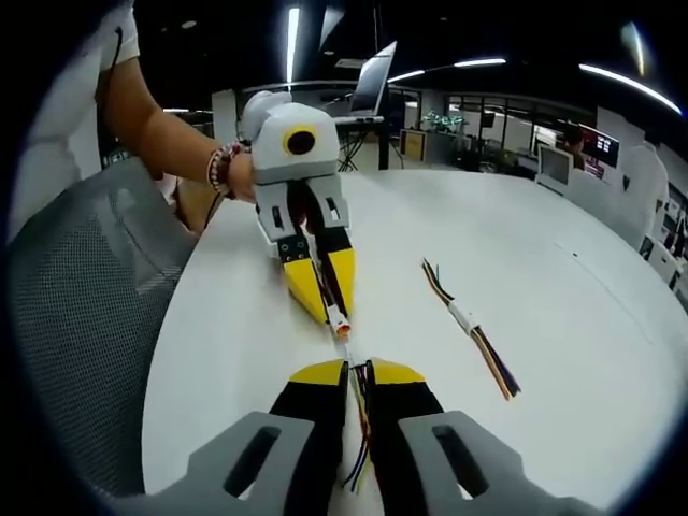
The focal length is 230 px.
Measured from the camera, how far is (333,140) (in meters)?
0.170

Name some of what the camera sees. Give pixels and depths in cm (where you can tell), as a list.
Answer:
- grey mesh chair [75, 323]
- spare joined cable [470, 321]
- open laptop [371, 80]: 53.0 cm
- plug [342, 321]: 15.6 cm

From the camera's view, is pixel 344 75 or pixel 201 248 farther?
pixel 344 75

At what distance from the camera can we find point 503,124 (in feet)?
11.478

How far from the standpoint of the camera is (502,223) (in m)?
0.338

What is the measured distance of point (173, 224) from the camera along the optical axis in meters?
0.252

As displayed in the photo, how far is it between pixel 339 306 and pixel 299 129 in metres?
0.141

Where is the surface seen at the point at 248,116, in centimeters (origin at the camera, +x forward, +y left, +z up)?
(15.4, 9.0, 12.6)

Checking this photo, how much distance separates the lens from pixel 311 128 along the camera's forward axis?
0.509ft

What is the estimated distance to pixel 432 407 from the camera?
2.67 inches

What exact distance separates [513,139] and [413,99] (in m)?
2.694

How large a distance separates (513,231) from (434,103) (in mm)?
6263

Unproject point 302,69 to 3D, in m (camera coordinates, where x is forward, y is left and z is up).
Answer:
(3.880, 1.182, 4.567)

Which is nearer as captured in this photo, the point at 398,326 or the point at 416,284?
the point at 398,326

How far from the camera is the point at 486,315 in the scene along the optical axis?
0.573ft

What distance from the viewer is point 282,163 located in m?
0.169

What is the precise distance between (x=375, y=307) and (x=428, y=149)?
474.4 cm

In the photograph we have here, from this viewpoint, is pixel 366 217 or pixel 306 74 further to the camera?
pixel 306 74
